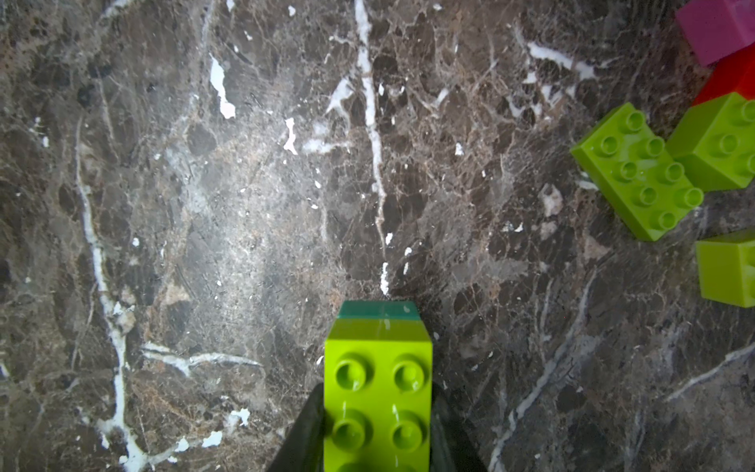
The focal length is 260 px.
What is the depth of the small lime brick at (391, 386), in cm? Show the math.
Real span ~ 3.2 cm
Opposite edges: (324, 386), (431, 386)
Span in pixels = 431 - 324 = 107 px
Depth = focal length * real span / span in pixels = 260 * 3.2 / 107 = 7.8 cm
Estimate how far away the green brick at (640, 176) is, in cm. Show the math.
Real span ~ 6.3 cm
Opposite edges: (598, 122), (676, 223)
Span in pixels = sqrt((676 - 598)**2 + (223 - 122)**2) = 128 px
Depth = focal length * real span / span in pixels = 260 * 6.3 / 128 = 12.8 cm
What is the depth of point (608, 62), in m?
0.143
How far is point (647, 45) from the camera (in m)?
0.142
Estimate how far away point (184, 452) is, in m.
0.166
